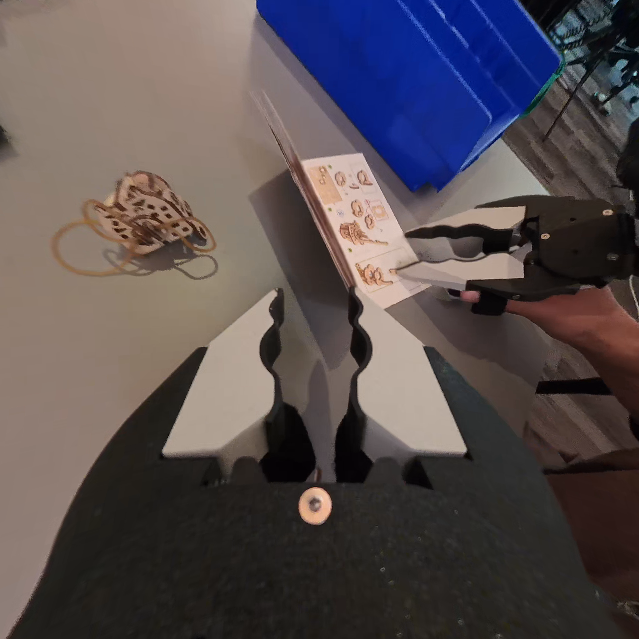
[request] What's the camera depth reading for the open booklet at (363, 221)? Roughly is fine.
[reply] About 269 mm
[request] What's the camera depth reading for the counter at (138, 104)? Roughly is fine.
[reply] About 219 mm
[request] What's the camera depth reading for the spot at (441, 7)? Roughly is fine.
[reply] About 332 mm
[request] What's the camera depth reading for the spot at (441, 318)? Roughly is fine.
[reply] About 280 mm
